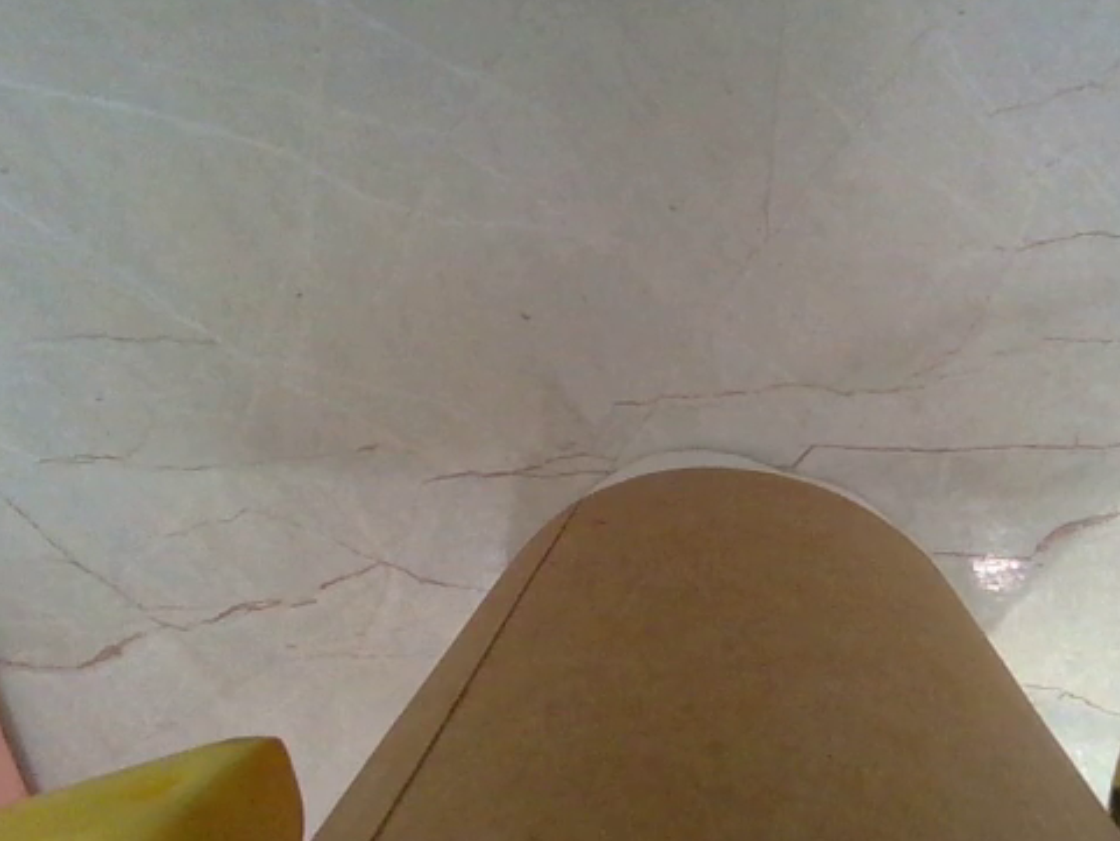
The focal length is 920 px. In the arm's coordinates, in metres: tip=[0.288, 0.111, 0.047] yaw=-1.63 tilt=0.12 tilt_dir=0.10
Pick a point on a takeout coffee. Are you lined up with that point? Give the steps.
Takeout coffee: at (725, 739)
Going straight down, the gripper lands at: (708, 600)
Gap right in the picture ~ 0.003 m
Gap up in the picture ~ 0.021 m, after correcting for the viewing angle (in raw pixels, the point is below the landing spot)
Picture right, in the arm's axes = (cos(yaw), sin(yaw)) = (cos(-1.63), sin(-1.63)) = (-0.059, -0.998)
Picture up, in the arm's axes = (-sin(yaw), cos(yaw)) = (0.998, -0.059)
Move = gap right * picture right + gap up * picture up = 0.003 * (-0.059, -0.998) + 0.021 * (0.998, -0.059) = (0.021, -0.004) m
Target = tip + move = (0.288, 0.111) + (0.021, -0.004) = (0.309, 0.107) m
Distance to move = sqrt(0.021**2 + (-0.004)**2) = 0.021 m
Lined up (within 0.02 m)? 0.021 >= 0.02, so no
